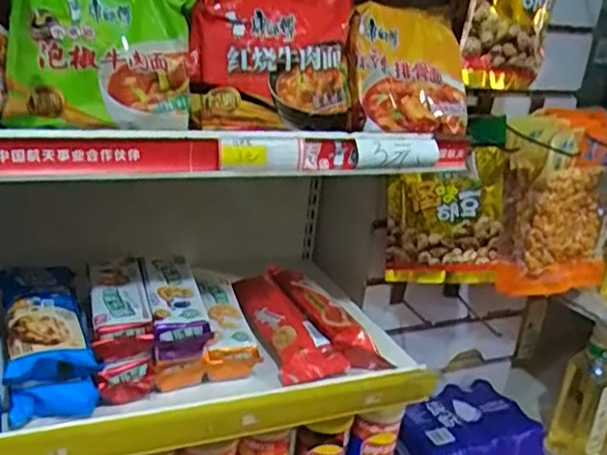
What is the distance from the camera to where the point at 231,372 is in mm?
702

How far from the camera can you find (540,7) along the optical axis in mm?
743

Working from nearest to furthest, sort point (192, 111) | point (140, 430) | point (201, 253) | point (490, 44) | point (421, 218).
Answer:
1. point (192, 111)
2. point (140, 430)
3. point (490, 44)
4. point (421, 218)
5. point (201, 253)

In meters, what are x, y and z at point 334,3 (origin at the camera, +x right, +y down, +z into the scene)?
(0.029, -0.205, 0.597)

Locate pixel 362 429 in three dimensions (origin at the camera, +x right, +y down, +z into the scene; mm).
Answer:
(72, 246, 801)

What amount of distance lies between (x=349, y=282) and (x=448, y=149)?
43.6cm

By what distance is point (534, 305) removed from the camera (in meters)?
1.353

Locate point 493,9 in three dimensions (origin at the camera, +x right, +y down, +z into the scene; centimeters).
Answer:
(20.3, -23.3, 69.8)

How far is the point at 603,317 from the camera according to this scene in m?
1.032

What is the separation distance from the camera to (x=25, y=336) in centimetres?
61.8

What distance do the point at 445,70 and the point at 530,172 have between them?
1.018 feet

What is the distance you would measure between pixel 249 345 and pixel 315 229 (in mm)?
375

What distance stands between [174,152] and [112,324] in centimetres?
19.4

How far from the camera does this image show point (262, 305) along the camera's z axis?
2.699 feet

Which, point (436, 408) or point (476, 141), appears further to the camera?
point (436, 408)

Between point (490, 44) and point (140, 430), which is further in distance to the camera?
point (490, 44)

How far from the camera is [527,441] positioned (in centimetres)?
99.8

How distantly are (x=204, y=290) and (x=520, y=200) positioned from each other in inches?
17.94

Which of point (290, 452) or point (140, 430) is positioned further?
point (290, 452)

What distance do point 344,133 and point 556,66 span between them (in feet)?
1.739

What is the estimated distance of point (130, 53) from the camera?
0.511 metres

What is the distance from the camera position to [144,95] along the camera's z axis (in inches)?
21.15

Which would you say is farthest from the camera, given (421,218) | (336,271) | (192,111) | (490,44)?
(336,271)
